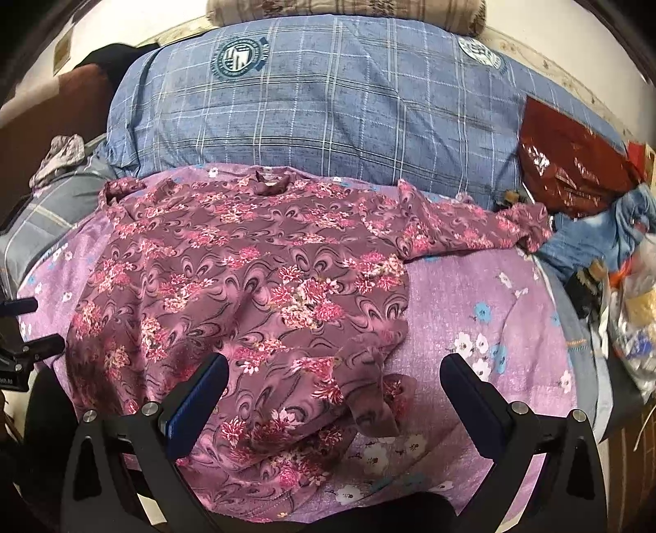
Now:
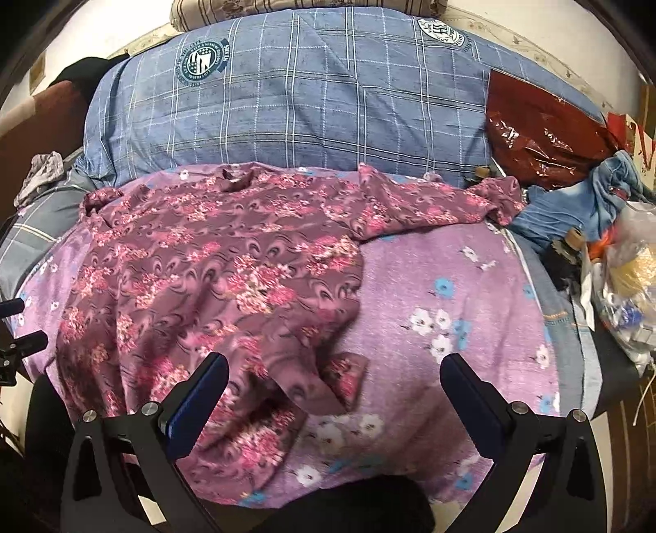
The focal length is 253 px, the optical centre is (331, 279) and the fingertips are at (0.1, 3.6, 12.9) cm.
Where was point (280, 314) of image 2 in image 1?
[330, 331]
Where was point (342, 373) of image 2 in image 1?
[395, 395]
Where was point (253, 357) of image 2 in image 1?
[322, 382]
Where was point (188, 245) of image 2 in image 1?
[223, 248]
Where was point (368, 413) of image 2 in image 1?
[414, 434]
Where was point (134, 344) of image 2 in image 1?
[165, 352]
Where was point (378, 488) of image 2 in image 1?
[411, 504]
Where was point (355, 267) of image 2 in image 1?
[402, 287]
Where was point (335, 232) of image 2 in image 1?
[382, 249]
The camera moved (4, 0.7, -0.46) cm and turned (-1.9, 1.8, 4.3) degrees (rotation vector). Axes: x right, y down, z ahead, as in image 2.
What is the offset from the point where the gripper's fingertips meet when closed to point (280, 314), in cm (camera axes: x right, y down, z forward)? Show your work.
In image 1: (330, 331)
Lens distortion: small
With the camera's turn undone = (330, 331) rotated by (1.9, -1.8, -4.3) degrees = (326, 323)
Shift in x = 326 - 280 = 46 px
Pixels from centre = 326 - 331 = -5 px
Depth = (focal length · move right - pixels from centre · move ahead) / shift = (253 · 4 - (-5) · (-0.46)) / 46 = (1012 - 2.3) / 46 = 1009.7 / 46 = 21.9 cm
Right of the camera ≈ -4.6 cm
Down from the camera ≈ 3.1 cm
Offset = (right, down, depth) - fingertips = (-4.6, 3.1, 21.9) - (0.1, 3.6, 12.9) = (-4.7, -0.5, 9.0) cm
Between the fingers? no
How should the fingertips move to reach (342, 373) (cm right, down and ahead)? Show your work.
In image 1: (395, 395)
Lens distortion: too large to triangulate
Estimated depth ≈ 18.1 cm
Right of the camera ≈ 0.9 cm
Down from the camera ≈ 7.0 cm
Offset = (right, down, depth) - fingertips = (0.9, 7.0, 18.1) - (0.1, 3.6, 12.9) = (0.8, 3.4, 5.2) cm
Between the fingers? no
